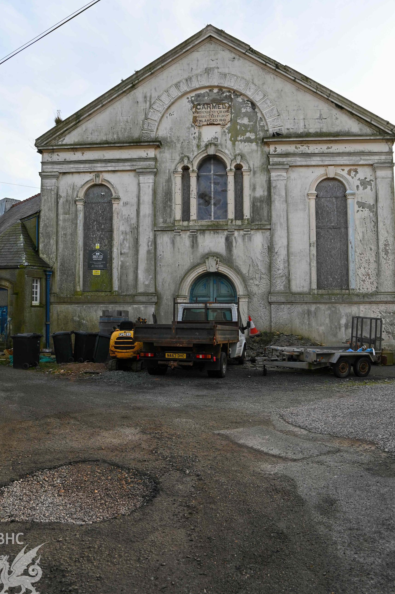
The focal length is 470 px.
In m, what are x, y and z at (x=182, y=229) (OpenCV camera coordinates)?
(-0.55, -2.55, 17.73)

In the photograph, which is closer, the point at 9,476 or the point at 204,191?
the point at 9,476

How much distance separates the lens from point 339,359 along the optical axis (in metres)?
12.6

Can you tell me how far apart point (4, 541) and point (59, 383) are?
8429 millimetres

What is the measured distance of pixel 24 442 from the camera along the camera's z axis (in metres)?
6.00

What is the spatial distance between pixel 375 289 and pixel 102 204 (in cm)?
1083

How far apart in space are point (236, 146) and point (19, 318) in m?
10.3

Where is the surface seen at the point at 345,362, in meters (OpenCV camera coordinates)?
(4.02, 1.79, 12.74)

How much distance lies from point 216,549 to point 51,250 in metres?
16.4

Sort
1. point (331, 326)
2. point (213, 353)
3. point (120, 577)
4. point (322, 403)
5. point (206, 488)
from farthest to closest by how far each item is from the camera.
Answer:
point (331, 326) > point (213, 353) > point (322, 403) > point (206, 488) > point (120, 577)

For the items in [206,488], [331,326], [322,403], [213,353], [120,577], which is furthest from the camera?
[331,326]

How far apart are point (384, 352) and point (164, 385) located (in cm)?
913

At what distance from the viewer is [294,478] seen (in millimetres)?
4777

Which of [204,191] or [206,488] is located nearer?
[206,488]

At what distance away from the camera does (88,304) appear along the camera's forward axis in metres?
17.9

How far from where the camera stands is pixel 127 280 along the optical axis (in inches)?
703

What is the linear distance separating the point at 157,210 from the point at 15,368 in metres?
7.68

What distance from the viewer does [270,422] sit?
7.31 meters

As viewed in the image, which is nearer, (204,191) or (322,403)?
(322,403)

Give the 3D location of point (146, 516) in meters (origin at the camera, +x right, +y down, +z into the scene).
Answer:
(-0.42, 1.80, 3.87)

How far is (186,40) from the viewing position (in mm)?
18037

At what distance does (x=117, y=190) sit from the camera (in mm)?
18237

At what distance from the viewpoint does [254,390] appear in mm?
10537
